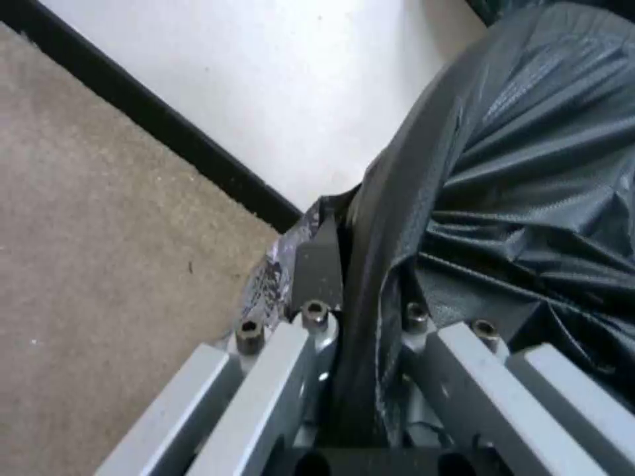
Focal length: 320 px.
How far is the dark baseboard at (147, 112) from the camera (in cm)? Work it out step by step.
Real size: about 4.8 cm
Opposite edges: (138, 124), (158, 98)
Size in the image = sqrt((158 - 138)^2 + (124 - 98)^2) = 33 px
Depth = focal length * real size / size in the image = 320 * 4.8 / 33 = 46.5 cm
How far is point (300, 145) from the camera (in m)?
0.522
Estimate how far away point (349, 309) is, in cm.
10.5
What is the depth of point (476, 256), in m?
0.154
